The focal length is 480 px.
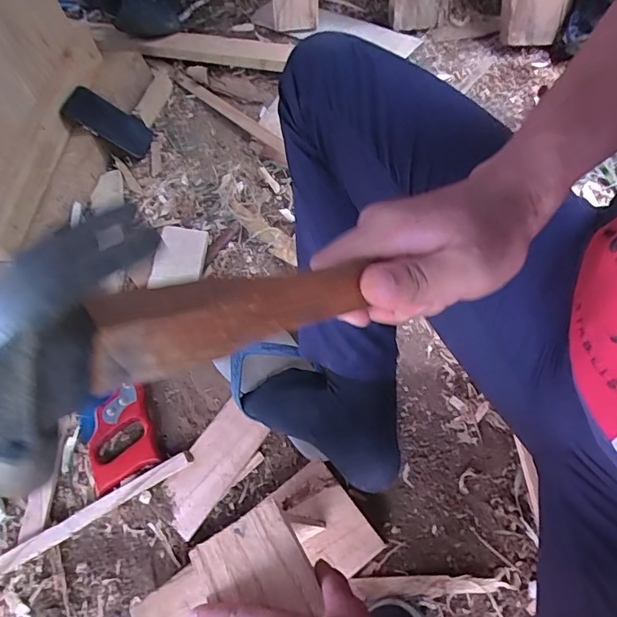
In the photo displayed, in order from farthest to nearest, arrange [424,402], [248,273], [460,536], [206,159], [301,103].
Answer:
[206,159] → [248,273] → [424,402] → [460,536] → [301,103]

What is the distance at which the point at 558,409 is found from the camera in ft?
1.078

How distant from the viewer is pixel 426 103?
422mm

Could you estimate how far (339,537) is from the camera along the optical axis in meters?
0.514

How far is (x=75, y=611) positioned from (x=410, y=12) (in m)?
1.142

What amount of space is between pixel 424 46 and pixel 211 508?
0.925 metres

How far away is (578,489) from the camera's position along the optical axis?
0.302 m

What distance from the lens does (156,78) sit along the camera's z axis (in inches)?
37.19

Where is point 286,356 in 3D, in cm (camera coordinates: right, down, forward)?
(-2.9, 6.3, 63.0)

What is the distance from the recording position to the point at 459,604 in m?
0.510

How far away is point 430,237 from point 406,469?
1.398 feet

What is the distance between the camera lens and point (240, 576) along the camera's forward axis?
33.9 centimetres

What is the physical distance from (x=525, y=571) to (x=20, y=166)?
87.9cm

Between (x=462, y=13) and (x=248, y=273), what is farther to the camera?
(x=462, y=13)

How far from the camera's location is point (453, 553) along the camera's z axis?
536mm

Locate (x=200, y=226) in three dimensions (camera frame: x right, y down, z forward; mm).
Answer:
(-179, -135, 795)

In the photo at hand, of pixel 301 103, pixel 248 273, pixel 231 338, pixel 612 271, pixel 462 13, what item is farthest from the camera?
pixel 462 13

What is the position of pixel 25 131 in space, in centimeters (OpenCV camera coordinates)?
(-45.3, -28.4, 76.9)

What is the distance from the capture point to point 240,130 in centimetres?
87.4

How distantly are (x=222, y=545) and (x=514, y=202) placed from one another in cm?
29.9

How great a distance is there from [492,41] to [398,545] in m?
0.953

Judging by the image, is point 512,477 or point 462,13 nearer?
point 512,477

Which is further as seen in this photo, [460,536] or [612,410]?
[460,536]
